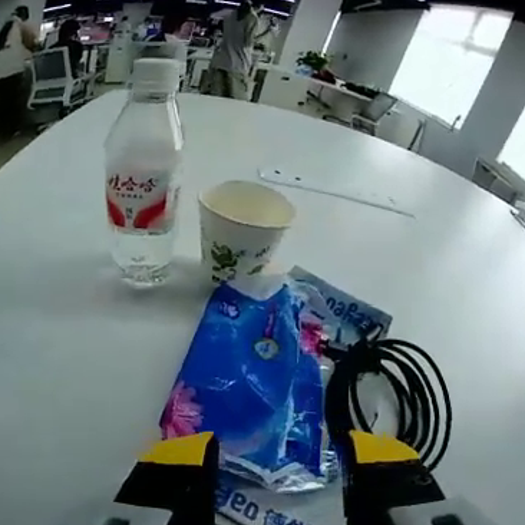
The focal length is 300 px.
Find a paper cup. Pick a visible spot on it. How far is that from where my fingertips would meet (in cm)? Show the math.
Where the fingertips would meet: pixel (274, 419), depth ≈ 12.4 cm
Paper cup: pixel (244, 244), depth ≈ 21.1 cm
Forward = object depth - fingertip depth = 21.1 - 12.4 = 8.7 cm
Right of the fingertips ≈ -2.3 cm
Down from the fingertips ≈ -9.2 cm
Distance = sqrt(forward^2 + right^2 + down^2) = sqrt(8.7^2 + (-2.3)^2 + (-9.2)^2) = 12.9 cm
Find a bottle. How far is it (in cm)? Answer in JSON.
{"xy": [145, 136], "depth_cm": 14.7}
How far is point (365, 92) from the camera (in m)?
2.82
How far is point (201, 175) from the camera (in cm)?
39.2
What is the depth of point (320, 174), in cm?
50.8
